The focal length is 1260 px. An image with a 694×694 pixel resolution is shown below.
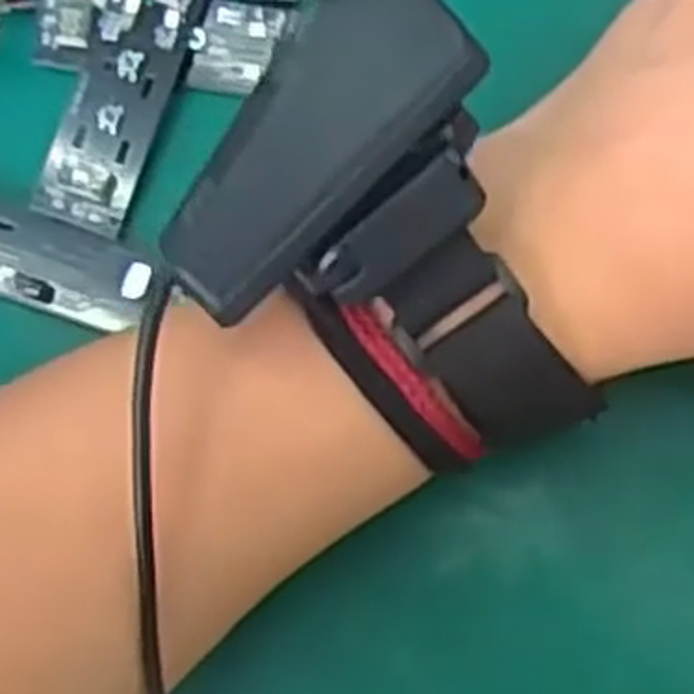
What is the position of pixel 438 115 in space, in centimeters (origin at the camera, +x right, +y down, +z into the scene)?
(1.7, -4.2, 23.7)

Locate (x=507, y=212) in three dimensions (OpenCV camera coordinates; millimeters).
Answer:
(34, -28, 265)

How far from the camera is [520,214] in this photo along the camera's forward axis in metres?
0.264

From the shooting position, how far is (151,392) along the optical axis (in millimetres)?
253

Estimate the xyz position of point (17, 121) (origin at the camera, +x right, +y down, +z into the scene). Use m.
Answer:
(-0.087, -0.059, 0.352)

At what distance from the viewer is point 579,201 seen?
260 millimetres

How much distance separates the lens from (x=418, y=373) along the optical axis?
0.854 ft

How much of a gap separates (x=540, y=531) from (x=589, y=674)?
3.9 cm

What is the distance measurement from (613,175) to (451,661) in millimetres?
129

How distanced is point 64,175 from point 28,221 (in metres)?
0.015

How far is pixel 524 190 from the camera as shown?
0.872ft

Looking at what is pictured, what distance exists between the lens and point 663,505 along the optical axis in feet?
1.017

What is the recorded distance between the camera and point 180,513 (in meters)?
0.263

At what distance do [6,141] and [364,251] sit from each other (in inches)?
5.91

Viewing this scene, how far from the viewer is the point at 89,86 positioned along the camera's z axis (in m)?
0.349

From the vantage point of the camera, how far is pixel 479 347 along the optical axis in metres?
0.263

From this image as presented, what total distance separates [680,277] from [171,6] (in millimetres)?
167

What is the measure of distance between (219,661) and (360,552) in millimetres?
43
